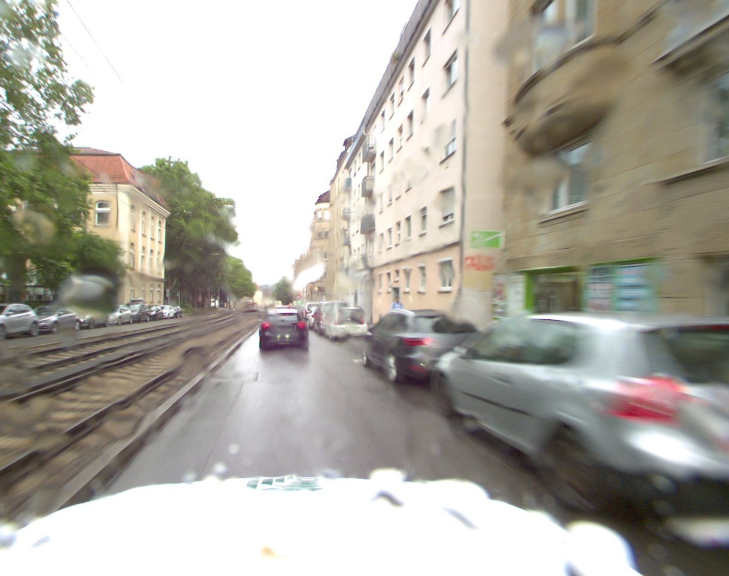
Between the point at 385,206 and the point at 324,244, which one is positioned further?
the point at 324,244

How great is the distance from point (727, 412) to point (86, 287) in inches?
1568

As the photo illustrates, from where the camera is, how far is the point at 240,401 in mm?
7098

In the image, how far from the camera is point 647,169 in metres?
9.80

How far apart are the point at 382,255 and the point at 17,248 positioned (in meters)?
23.5

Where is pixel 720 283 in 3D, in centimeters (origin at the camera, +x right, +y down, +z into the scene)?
(548, -5, 853)

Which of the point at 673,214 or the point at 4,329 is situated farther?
the point at 4,329

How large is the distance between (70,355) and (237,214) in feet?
216

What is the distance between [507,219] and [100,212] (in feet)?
142

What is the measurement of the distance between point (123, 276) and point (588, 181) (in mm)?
38992

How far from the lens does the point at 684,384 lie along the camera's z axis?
11.1 feet

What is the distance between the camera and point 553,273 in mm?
15176

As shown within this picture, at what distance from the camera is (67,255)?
27392 mm

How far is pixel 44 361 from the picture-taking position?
432 inches

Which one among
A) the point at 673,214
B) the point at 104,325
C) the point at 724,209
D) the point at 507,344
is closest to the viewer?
the point at 507,344

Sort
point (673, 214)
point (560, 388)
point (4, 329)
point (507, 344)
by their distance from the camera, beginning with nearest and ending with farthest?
point (560, 388), point (507, 344), point (673, 214), point (4, 329)

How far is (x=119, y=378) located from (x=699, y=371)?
9.38 metres

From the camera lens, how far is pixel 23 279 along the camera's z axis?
27550mm

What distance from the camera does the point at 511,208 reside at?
14.7 m

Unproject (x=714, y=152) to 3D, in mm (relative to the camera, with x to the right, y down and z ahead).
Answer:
(5571, -2178, 8899)

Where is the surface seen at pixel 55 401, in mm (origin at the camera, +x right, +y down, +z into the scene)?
(-4966, 1792, 6546)

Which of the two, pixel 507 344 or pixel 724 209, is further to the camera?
pixel 724 209

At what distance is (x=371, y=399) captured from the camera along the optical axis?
7.56m
